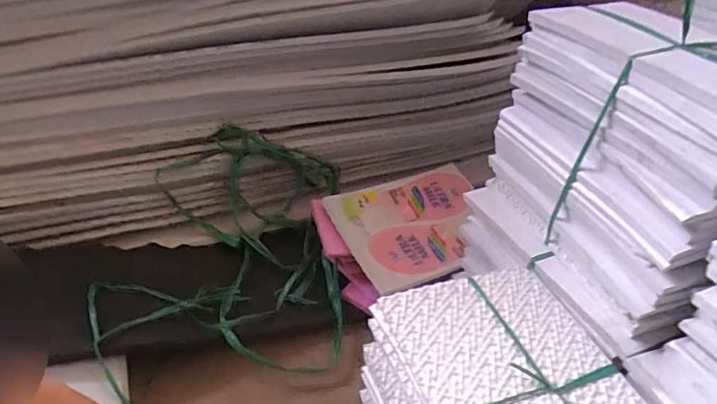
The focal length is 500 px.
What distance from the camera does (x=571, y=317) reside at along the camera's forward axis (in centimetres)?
51.8

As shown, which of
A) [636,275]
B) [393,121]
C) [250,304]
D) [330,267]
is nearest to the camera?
[636,275]

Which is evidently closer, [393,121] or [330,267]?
[330,267]

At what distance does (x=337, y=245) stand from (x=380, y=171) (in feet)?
0.847

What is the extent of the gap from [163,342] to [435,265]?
15.93 inches

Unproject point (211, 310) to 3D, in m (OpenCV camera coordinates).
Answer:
(-0.208, 0.154, 0.701)

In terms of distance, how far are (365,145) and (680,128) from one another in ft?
1.883

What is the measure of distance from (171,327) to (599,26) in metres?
0.630

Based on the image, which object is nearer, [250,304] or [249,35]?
[250,304]

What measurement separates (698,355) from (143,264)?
69.7 cm

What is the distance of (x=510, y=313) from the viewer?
1.657 feet

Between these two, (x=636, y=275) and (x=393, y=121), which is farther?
(x=393, y=121)

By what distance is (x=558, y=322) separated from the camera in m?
0.506

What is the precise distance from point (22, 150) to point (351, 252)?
1.811 feet

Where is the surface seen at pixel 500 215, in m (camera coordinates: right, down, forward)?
(0.181, 0.018, 0.645)

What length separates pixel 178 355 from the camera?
66.1cm

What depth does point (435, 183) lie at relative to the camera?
0.889m

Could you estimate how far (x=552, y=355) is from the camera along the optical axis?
467mm

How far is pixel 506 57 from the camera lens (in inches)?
36.83

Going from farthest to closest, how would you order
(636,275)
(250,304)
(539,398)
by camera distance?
(250,304) > (636,275) > (539,398)

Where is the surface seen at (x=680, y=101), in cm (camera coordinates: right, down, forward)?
(26.5, -8.3, 42.5)

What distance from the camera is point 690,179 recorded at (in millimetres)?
431

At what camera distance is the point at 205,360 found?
2.188 feet
